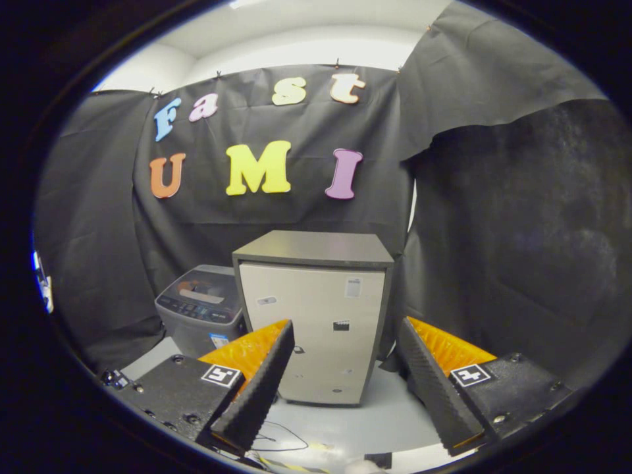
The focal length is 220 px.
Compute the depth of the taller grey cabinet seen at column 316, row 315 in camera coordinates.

47.1 centimetres or so.

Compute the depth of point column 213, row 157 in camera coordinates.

105.7 centimetres or so.

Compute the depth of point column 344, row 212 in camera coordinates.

112.8 centimetres or so.

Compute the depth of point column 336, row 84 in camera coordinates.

91.6 centimetres or so.

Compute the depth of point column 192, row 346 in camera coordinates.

63.0 centimetres or so.

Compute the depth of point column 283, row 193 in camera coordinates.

109.7 centimetres or so.

